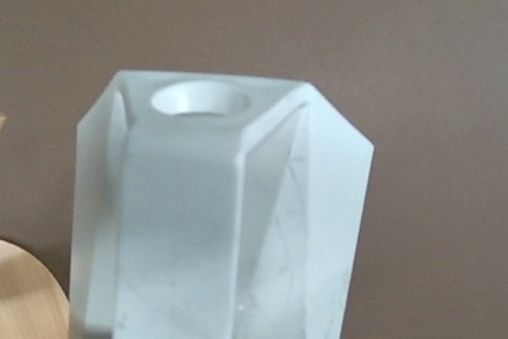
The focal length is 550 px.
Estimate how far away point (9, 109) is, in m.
0.354
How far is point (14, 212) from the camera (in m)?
0.353
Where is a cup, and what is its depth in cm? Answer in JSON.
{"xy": [223, 315], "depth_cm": 10.0}
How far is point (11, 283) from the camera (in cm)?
34.4
